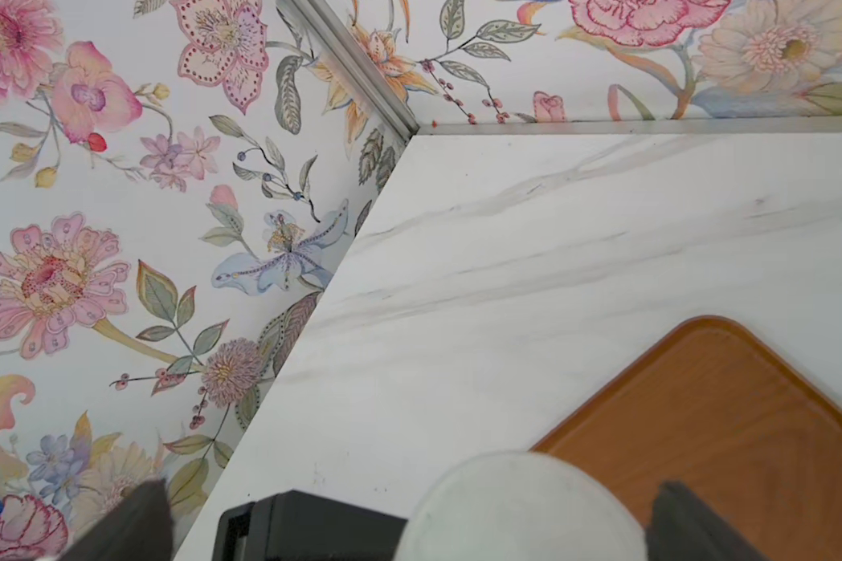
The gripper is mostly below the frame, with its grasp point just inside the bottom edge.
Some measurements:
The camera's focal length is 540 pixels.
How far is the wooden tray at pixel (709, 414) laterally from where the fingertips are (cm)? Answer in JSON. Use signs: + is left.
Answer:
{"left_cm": -23.0}
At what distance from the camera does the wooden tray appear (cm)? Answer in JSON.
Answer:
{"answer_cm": 41.8}
